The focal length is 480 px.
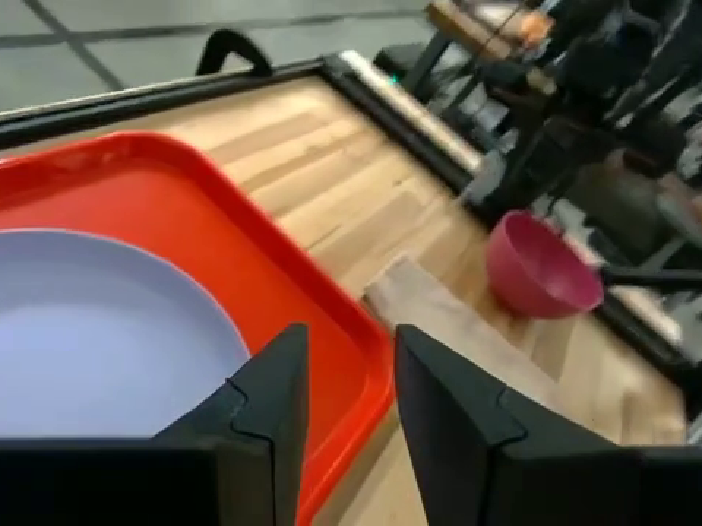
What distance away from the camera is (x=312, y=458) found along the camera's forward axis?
14.04 inches

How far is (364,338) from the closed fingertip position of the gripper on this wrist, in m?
0.343

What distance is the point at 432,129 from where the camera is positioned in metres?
0.859

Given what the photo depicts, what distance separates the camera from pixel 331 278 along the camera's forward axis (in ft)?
1.514

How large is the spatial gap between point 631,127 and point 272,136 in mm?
395

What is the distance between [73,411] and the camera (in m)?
0.287

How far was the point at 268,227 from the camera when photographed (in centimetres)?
46.6

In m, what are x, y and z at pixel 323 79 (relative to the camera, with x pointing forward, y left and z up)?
(0.793, 0.047, 0.307)

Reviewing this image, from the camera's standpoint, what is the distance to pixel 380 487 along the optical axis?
372mm

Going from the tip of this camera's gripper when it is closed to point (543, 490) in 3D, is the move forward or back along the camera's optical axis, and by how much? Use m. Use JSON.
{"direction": "back", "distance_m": 0.061}

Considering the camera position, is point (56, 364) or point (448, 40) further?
point (448, 40)

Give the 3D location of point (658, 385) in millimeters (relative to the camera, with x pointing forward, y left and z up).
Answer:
(694, -432, -172)

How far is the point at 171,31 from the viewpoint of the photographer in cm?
241.8

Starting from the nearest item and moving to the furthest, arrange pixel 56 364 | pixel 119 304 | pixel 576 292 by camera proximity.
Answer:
pixel 56 364, pixel 119 304, pixel 576 292

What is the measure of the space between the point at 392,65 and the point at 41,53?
148.5cm

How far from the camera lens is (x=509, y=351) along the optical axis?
1.858ft

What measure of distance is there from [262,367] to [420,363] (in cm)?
2.8

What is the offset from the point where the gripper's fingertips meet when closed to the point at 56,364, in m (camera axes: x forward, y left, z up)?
(0.188, 0.197, -0.048)

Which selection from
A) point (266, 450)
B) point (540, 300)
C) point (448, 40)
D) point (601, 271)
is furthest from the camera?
point (448, 40)

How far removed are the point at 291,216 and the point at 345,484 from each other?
0.285m

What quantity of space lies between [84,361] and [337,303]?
224mm

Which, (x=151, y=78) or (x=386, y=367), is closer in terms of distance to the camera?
(x=386, y=367)

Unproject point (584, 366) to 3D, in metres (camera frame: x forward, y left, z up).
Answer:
(0.632, -0.300, -0.134)

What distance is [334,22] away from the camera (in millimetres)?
3678

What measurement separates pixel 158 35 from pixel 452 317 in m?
2.410

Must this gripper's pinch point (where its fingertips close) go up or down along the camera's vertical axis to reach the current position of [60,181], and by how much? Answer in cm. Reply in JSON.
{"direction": "up", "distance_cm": 9.2}

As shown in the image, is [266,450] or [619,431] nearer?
[266,450]
